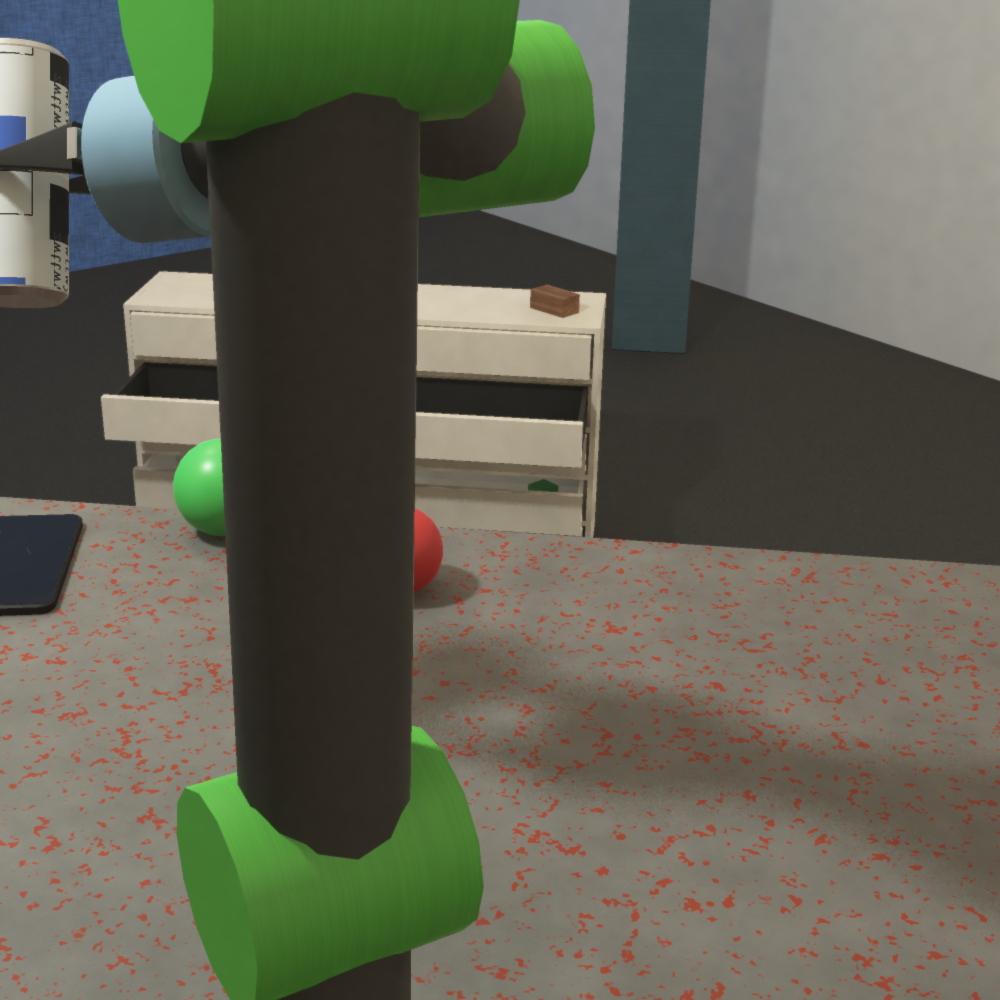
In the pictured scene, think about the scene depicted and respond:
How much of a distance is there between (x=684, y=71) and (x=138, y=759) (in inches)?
111.05

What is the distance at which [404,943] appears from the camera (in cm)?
56.7

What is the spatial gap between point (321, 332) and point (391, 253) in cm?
3.2

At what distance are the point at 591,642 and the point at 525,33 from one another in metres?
0.458

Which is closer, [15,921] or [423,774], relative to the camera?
[423,774]

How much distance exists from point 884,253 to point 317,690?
3.429m

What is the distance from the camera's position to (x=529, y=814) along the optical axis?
0.850m

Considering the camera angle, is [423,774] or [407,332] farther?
[423,774]

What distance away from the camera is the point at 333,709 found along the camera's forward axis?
1.689 feet

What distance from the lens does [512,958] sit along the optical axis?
0.744 meters

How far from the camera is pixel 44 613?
104.6 cm

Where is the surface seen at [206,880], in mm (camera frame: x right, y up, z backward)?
(-110, -142, -568)

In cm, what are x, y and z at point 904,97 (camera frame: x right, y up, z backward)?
(94.8, 94.3, -356.4)

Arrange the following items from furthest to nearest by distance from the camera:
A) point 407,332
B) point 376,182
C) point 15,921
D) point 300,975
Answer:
point 15,921
point 300,975
point 407,332
point 376,182

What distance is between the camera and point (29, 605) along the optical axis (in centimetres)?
104.2

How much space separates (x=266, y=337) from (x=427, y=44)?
98 millimetres

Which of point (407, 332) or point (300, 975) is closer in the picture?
point (407, 332)

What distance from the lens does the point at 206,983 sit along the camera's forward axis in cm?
72.4

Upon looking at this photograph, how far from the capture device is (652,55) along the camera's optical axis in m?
3.401

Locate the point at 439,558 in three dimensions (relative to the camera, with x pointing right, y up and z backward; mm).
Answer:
(-42, -41, -1067)

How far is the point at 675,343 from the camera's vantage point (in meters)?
3.672

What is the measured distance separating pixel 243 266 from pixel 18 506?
0.815 metres

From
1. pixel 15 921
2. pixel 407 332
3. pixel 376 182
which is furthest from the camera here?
pixel 15 921
